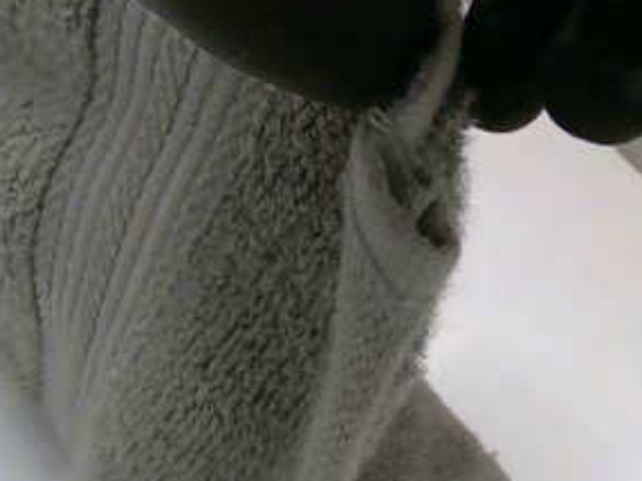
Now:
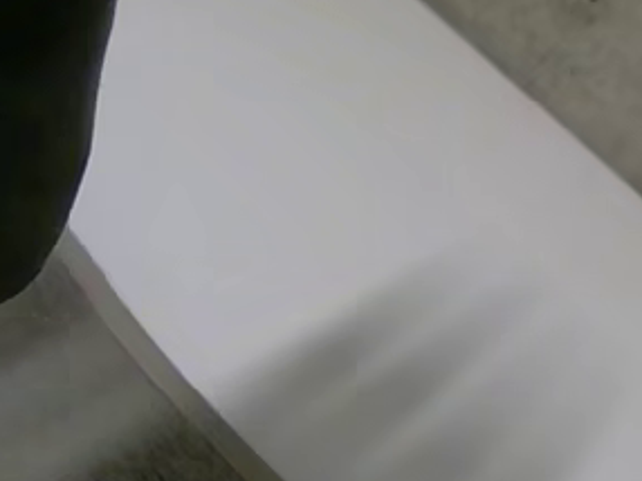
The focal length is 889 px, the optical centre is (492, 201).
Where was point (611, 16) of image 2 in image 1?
out of view
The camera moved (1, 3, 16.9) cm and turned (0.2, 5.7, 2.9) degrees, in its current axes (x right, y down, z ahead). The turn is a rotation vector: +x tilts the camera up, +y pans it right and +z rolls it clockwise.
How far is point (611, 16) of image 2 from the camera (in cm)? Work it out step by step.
Same point in image 1: out of view, so can't triangulate
Depth ≈ 56.1 cm
